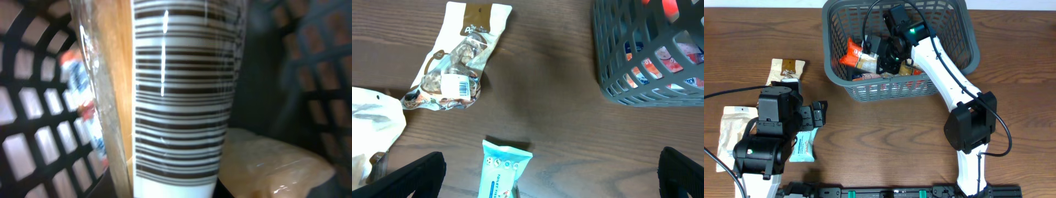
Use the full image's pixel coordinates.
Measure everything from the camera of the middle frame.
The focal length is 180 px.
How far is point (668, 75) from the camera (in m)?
0.153
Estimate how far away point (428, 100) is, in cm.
29.8
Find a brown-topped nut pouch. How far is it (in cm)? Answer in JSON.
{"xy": [459, 60], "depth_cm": 30.4}
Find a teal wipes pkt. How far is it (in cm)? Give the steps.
Position in the image: (503, 173)
Endpoints: (482, 168), (522, 172)
Size in pixels = sqrt((522 - 482)**2 + (172 - 168)**2) = 40 px
Actual size ~ 6.2 cm
Depth = focal length * actual size / size in pixels = 180 * 6.2 / 40 = 27.9 cm
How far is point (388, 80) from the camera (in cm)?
33.3
